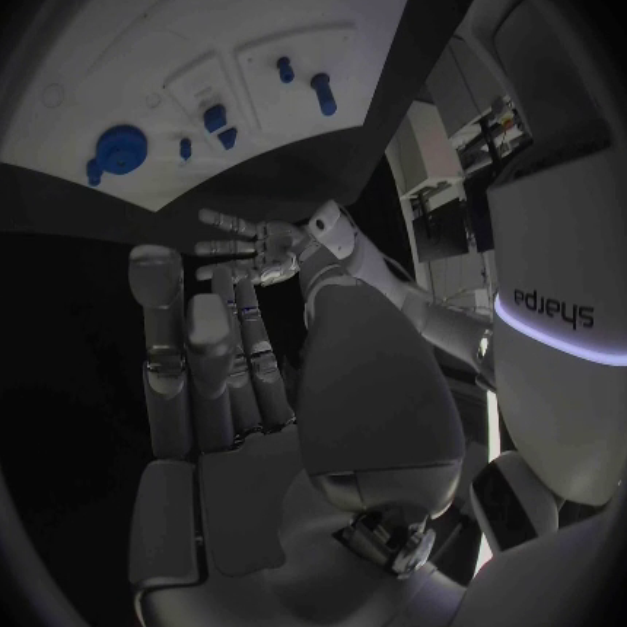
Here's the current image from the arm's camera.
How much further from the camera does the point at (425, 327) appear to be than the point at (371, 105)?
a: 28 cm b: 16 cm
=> a: 28 cm
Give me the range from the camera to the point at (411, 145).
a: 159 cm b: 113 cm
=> b: 113 cm
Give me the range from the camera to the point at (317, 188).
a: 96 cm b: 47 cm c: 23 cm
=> b: 47 cm
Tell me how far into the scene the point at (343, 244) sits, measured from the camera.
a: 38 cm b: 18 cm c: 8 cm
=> a: 38 cm
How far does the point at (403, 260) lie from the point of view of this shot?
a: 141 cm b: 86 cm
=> a: 141 cm
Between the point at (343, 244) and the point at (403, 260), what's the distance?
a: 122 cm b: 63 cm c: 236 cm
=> a: 122 cm
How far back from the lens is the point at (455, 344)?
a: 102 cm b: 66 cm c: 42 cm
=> c: 42 cm
